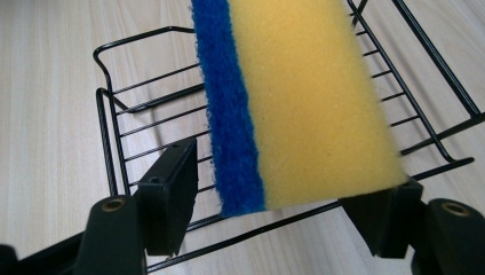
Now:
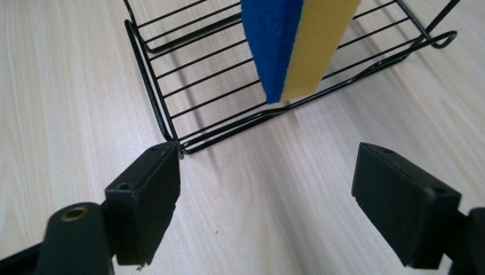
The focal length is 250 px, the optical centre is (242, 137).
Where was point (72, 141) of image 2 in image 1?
[35, 207]
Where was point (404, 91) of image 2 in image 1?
hidden
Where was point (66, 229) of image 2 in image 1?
on the gripper
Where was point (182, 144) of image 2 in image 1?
hidden
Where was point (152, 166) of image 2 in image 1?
on the gripper
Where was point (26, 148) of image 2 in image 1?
out of view
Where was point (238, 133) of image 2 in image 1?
[213, 223]
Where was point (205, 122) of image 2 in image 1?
hidden
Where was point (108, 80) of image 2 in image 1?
[82, 139]
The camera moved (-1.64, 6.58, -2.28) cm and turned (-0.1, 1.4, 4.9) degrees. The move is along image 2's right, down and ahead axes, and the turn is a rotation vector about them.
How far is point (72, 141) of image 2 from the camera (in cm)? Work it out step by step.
In image 1: (35, 207)
Lens distortion: small
Without the rotation = (35, 207) rotated by (0.1, -1.4, -4.9) degrees = (32, 226)
Parallax in y = 226 − 141 = 85 px
Pixels from centre = 226 − 137 = 89 px
Depth = (focal length × move down − pixels from centre × move ahead) ÷ parallax = (250 × 6.58 − 89 × (-2.28)) ÷ 85 = (1645 − (-202.92)) ÷ 85 = 1847.92 ÷ 85 = 21.7 cm
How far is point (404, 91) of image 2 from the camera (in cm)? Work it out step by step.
In image 1: hidden, so can't triangulate
Depth ≈ 20.2 cm
